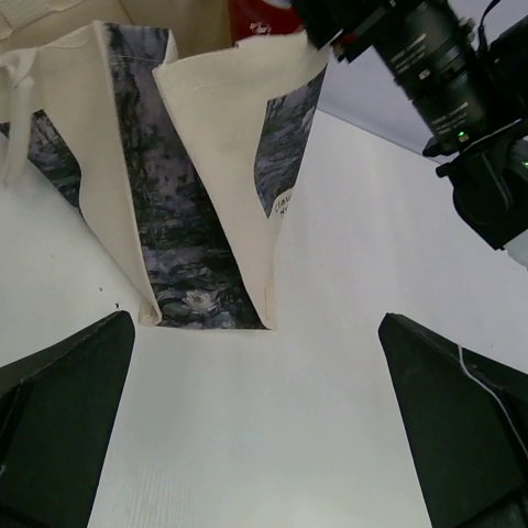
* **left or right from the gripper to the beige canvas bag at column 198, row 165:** Left
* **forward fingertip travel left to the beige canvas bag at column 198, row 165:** 214 mm
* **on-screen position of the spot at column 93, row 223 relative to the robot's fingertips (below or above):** Above
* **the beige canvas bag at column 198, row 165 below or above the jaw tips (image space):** Above
